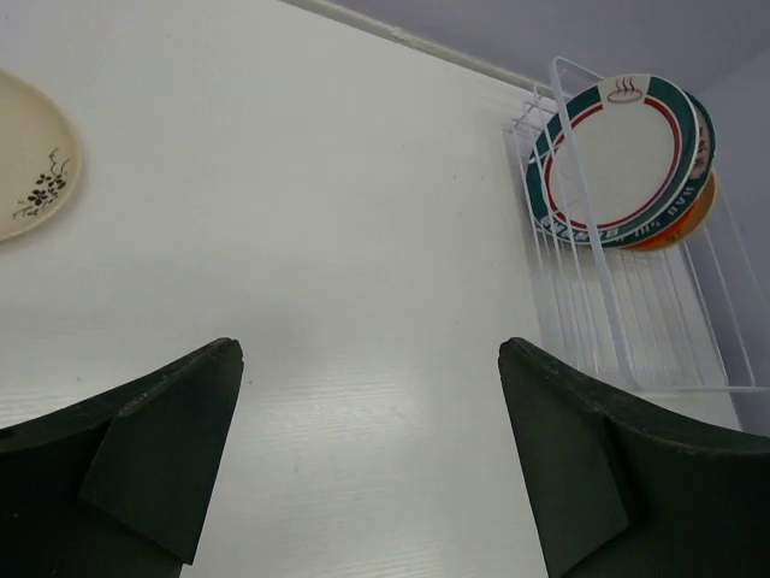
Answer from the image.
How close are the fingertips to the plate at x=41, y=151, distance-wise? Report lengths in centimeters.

The plate at x=41, y=151 is 35.0 centimeters away.

